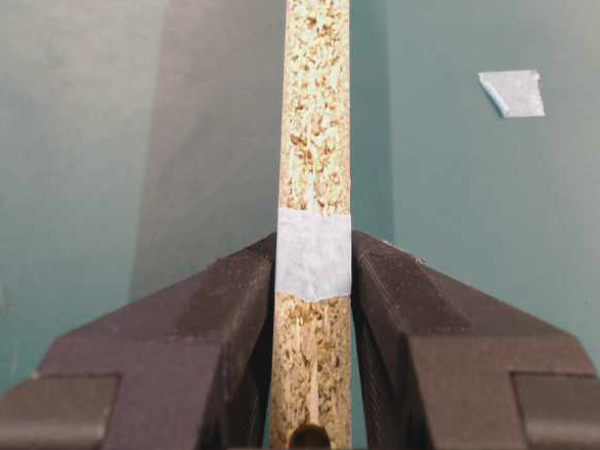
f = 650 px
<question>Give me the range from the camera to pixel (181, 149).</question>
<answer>8.6 in</answer>
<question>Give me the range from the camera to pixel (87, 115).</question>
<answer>8.7 in</answer>
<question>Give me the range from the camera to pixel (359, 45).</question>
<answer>9.3 in</answer>
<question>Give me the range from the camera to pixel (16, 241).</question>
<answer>8.0 in</answer>
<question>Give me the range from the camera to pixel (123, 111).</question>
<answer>8.7 in</answer>
